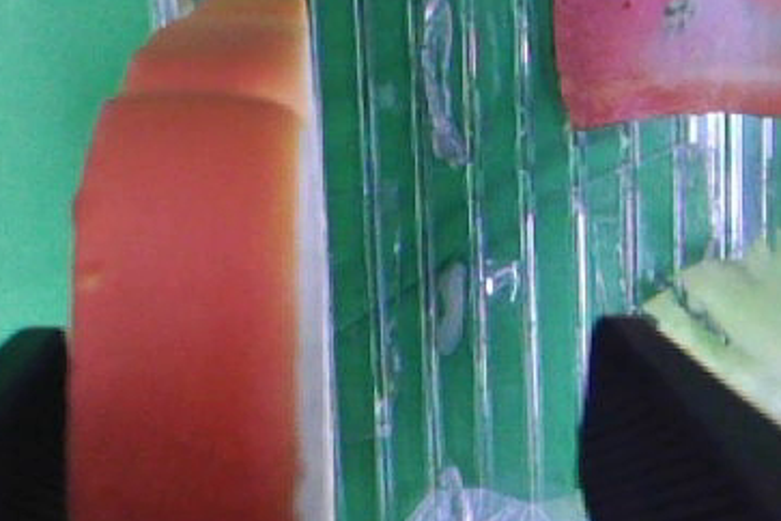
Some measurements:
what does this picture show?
a close-up from a gripper with two dark fingers, showing a reddish-orange object with a pale edge, a ridged clear surface over green, and parts of a pinkish-red piece and a pale green piece.
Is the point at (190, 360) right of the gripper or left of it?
left
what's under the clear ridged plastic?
there's a green surface under the clear ridged plastic.
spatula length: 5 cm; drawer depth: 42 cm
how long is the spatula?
the spatula is 5 cm long.
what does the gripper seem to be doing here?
picking up or placing a reddish-orange object
